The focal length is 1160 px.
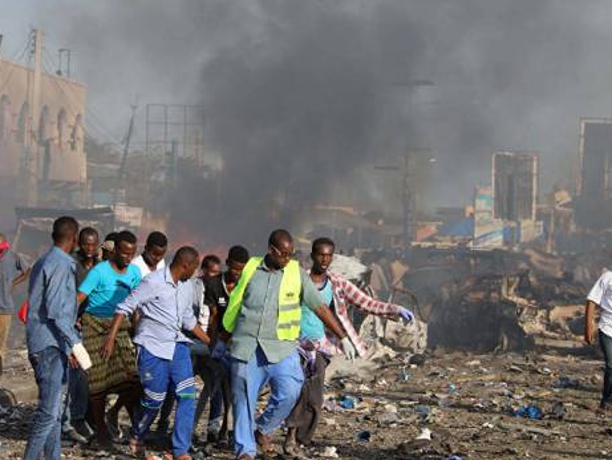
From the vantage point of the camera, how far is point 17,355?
17.5 m

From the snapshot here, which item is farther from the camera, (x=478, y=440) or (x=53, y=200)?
(x=53, y=200)

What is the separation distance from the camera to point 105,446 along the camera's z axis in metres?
8.30

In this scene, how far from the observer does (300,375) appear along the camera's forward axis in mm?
7903

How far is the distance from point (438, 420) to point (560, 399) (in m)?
2.47

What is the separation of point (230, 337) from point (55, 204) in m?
38.3

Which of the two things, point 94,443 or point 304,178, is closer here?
point 94,443

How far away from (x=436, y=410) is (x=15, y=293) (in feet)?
51.1

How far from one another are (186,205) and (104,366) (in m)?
33.6

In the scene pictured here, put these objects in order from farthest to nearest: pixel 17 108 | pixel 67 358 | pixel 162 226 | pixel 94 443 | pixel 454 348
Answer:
1. pixel 17 108
2. pixel 162 226
3. pixel 454 348
4. pixel 94 443
5. pixel 67 358

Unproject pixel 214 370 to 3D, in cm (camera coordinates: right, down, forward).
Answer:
(-70, 107, 889)

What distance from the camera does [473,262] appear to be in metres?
31.2

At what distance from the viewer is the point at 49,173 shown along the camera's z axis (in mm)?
49944

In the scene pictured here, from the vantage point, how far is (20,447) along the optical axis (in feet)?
27.5

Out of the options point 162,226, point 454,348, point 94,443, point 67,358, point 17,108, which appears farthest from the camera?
point 17,108

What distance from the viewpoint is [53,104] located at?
170 feet

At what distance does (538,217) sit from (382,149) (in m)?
8.34

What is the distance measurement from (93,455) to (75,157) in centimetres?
4776

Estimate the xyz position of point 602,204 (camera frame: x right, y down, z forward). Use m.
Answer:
(13.29, -1.16, 52.72)

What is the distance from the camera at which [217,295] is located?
8.80m

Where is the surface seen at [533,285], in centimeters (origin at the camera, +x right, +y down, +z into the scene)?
(456, 111, 2353)

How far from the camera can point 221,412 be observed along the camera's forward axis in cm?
893

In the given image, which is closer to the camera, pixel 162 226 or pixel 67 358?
pixel 67 358
